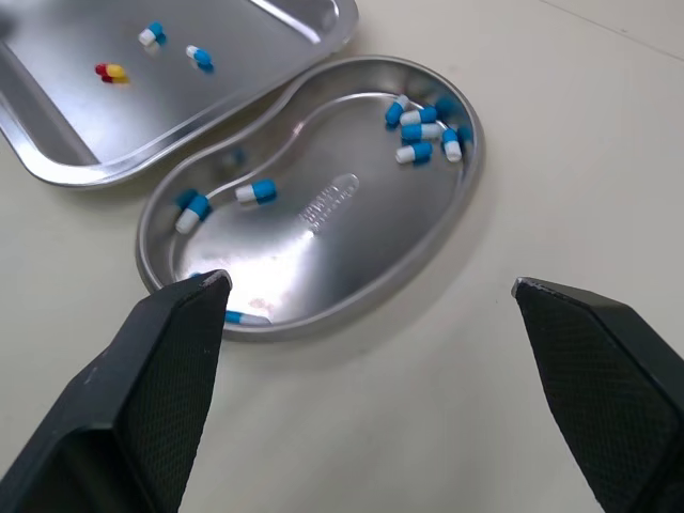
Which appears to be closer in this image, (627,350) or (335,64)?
(627,350)

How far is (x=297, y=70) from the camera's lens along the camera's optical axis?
22.7 cm

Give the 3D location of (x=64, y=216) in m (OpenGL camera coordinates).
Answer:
(-0.148, 0.024, -0.220)

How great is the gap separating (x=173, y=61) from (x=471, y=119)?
0.203 metres

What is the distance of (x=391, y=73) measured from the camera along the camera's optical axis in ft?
0.762

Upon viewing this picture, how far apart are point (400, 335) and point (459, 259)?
1.81 inches

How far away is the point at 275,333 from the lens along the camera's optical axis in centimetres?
15.6

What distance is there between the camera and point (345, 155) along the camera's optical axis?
225mm

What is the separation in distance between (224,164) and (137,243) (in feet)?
0.194

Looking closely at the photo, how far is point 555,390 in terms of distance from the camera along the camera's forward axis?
0.278 ft

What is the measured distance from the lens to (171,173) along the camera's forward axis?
19.4 cm

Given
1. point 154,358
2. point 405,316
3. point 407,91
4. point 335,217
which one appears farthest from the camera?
point 407,91

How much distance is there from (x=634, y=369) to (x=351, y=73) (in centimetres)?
21.3

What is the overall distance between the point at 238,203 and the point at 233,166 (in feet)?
0.064

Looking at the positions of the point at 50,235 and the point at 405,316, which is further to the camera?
the point at 50,235

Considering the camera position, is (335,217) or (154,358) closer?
(154,358)

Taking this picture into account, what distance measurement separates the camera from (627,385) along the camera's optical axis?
0.209 feet

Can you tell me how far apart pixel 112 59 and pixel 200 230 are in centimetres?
17.1

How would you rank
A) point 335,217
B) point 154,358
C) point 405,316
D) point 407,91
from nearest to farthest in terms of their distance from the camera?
1. point 154,358
2. point 405,316
3. point 335,217
4. point 407,91

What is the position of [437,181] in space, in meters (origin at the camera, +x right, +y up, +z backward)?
(0.048, 0.040, -0.212)

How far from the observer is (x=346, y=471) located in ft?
0.482

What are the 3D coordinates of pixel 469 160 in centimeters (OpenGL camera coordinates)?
(6.0, 4.7, -19.7)

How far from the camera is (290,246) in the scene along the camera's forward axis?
7.89 inches
